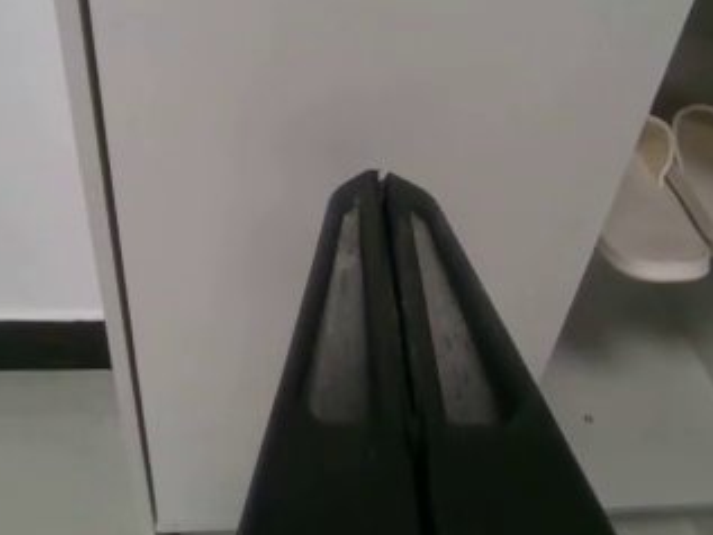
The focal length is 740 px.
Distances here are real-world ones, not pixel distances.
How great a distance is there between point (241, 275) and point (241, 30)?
112 millimetres

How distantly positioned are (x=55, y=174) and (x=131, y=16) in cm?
36.1

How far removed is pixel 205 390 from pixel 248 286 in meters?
0.073

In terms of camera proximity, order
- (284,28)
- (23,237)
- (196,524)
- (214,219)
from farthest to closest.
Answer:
1. (23,237)
2. (196,524)
3. (214,219)
4. (284,28)

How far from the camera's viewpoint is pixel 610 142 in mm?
300

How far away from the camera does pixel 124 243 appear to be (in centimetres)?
29.4

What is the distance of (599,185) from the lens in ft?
1.033

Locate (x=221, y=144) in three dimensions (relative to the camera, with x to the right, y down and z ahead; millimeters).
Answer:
(-50, -46, 271)

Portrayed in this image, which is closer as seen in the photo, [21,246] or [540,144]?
[540,144]

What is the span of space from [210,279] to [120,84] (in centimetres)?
9.8

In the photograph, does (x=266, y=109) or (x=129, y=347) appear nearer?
(x=266, y=109)

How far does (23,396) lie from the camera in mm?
660

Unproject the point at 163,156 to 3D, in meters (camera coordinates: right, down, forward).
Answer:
(-0.072, -0.041, 0.270)

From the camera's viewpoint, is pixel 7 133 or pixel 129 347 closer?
pixel 129 347

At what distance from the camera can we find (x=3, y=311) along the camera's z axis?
2.101 ft

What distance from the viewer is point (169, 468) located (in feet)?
1.332

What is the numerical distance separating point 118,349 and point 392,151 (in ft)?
0.506

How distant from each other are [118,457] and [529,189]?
18.42 inches

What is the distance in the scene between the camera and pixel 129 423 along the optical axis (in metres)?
0.372

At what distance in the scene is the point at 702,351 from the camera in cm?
62.6

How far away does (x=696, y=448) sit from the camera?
1.880ft

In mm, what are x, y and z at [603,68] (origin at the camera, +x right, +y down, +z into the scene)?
(92, -74, 275)

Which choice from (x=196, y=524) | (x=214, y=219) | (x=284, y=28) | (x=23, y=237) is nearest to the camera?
(x=284, y=28)
